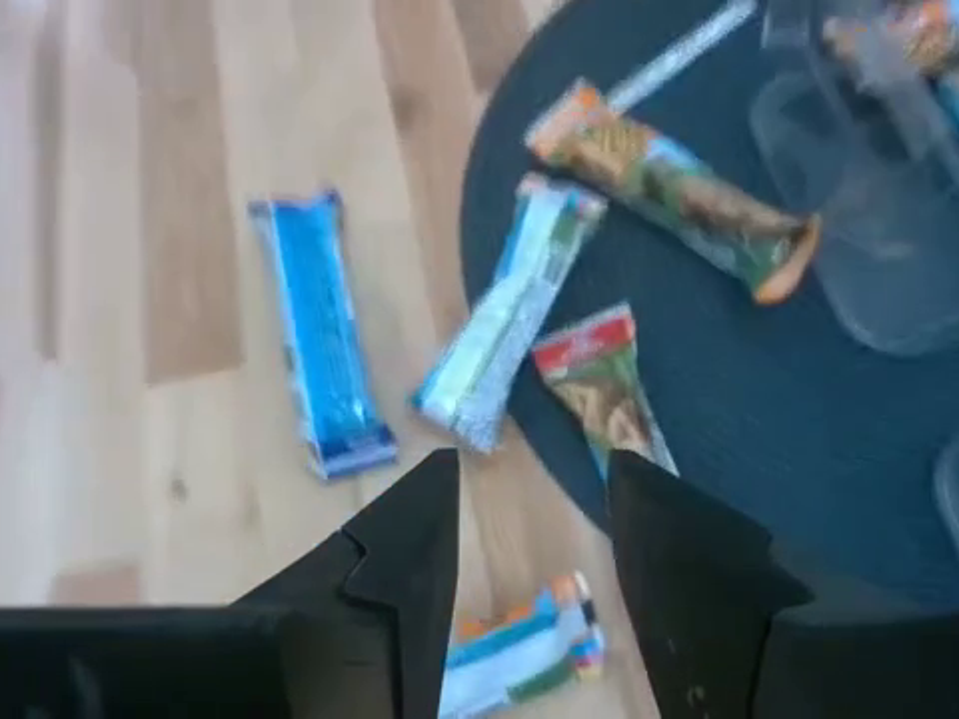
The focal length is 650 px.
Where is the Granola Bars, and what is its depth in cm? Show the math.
Location: (316, 328)
Edges: (284, 343), (358, 326)
Size in the image = √((358 - 284)² + (343 - 326)²) = 76 px
True size ≈ 3.1 cm
Depth = focal length · true size / size in the image = 650 · 3.1 / 76 = 26.5 cm
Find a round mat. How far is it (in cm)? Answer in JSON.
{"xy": [772, 440], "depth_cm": 25.4}
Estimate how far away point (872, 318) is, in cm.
26.3
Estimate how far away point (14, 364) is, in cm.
30.4
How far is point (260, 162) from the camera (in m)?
0.328
